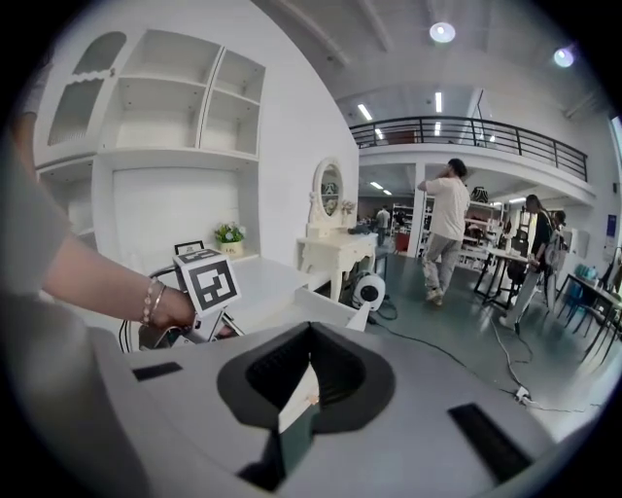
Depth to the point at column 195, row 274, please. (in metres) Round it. 0.15
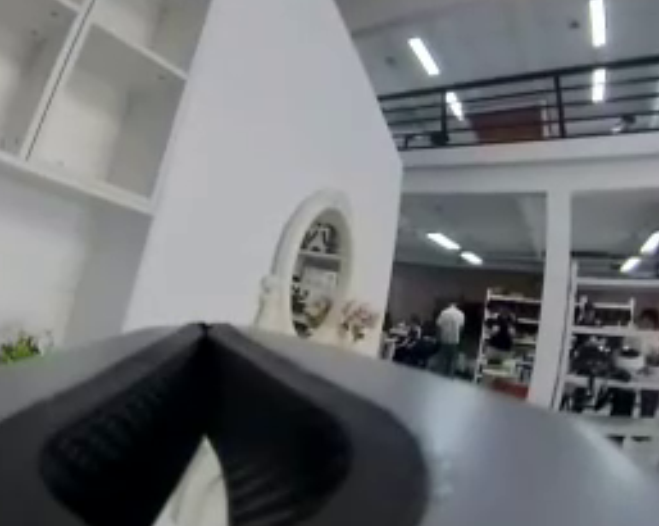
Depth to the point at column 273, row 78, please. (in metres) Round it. 1.33
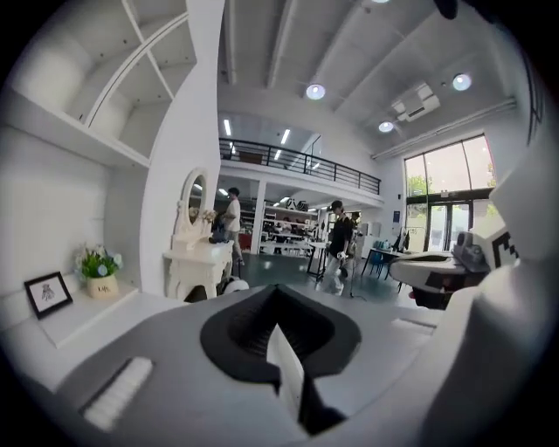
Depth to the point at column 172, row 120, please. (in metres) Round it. 0.63
